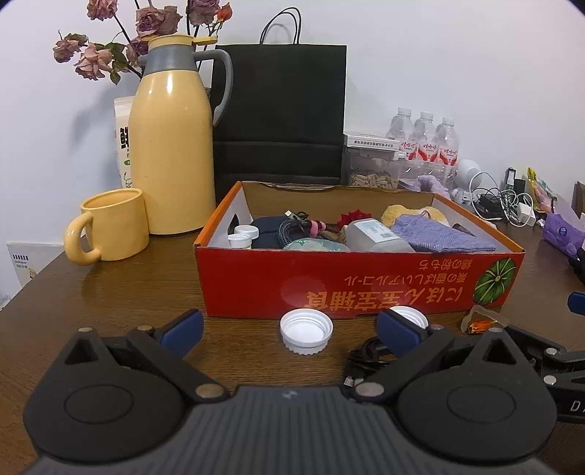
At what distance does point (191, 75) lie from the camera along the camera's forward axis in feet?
1.082

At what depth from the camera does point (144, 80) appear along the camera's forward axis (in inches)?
12.06

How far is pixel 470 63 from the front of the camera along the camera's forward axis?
1.604ft

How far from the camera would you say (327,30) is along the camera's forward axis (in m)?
0.474

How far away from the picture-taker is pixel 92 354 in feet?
0.233

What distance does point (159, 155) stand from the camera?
33.6 centimetres

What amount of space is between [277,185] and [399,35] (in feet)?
1.645

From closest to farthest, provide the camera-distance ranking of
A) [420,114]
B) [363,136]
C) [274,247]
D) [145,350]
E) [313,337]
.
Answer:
[145,350], [313,337], [274,247], [363,136], [420,114]

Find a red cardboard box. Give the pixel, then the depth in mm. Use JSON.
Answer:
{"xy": [358, 289], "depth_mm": 216}

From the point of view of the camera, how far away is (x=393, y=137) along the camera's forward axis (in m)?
0.560

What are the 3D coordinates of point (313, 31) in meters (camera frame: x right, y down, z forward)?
(0.051, -0.478, 0.476)

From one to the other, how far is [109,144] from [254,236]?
1.796ft

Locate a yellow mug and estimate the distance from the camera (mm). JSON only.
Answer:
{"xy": [110, 230], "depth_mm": 291}

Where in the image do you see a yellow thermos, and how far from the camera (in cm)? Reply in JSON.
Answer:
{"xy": [172, 146], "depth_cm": 33.9}

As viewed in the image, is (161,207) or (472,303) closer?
(472,303)

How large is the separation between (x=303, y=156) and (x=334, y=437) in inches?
19.35

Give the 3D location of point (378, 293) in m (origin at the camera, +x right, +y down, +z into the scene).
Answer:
(0.074, 0.042, 0.219)

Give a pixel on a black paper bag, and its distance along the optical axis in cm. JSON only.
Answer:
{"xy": [280, 117], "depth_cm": 46.6}

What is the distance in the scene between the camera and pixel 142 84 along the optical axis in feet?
1.009

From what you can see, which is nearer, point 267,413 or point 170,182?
point 267,413

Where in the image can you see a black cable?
[369, 356]

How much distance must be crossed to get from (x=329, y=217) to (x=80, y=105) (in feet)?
2.336
